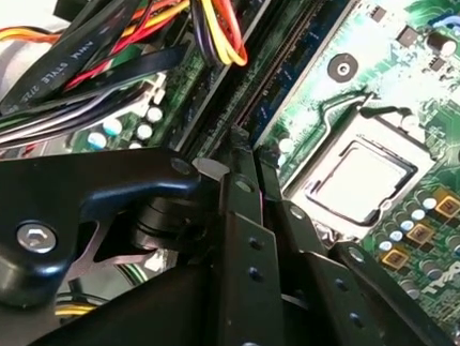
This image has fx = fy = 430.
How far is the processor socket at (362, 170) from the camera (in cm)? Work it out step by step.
Actual size ≈ 5.4 cm
Opposite edges: (319, 222), (398, 129)
Size in pixels = √((398 - 319)² + (222 - 129)²) = 122 px
Depth = focal length · actual size / size in pixels = 430 · 5.4 / 122 = 19.0 cm
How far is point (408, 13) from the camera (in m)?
0.156
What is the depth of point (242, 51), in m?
0.112
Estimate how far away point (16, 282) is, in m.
0.066
